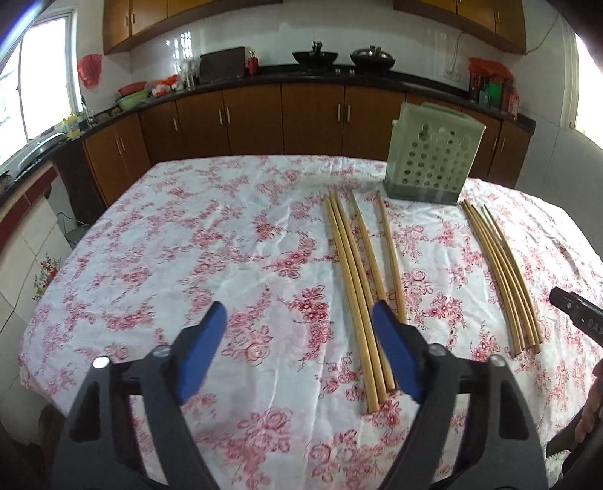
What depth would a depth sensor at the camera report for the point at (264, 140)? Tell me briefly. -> About 1.395 meters.
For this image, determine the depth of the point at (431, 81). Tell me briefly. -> The point at (431, 81) sits about 1.328 meters away.
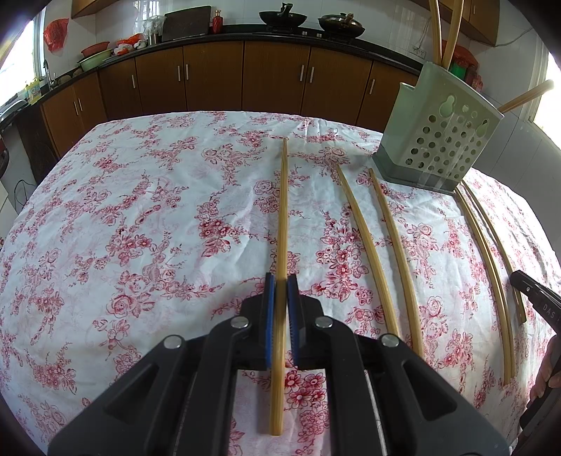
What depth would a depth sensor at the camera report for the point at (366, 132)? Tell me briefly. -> About 0.294 meters.
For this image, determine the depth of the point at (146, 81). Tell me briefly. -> The point at (146, 81) sits about 0.972 meters away.
